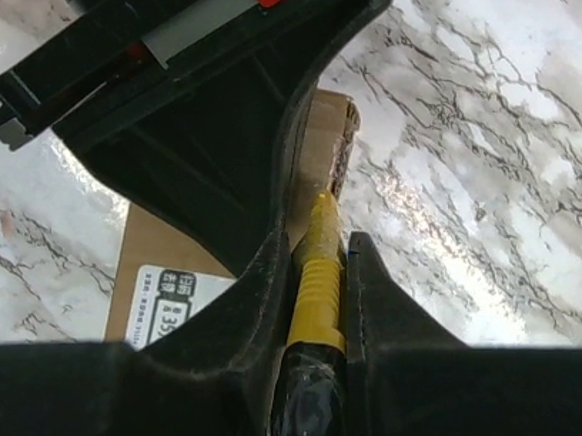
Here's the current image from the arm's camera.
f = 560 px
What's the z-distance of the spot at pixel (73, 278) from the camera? Maybe 0.285m.
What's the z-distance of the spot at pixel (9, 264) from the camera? Maybe 0.285m.
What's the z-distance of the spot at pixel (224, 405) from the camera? Maybe 0.056m.
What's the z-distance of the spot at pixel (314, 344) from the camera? Maybe 0.086m.
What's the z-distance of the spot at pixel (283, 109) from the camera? Maybe 0.145m.
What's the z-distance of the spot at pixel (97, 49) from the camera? Maybe 0.124m.
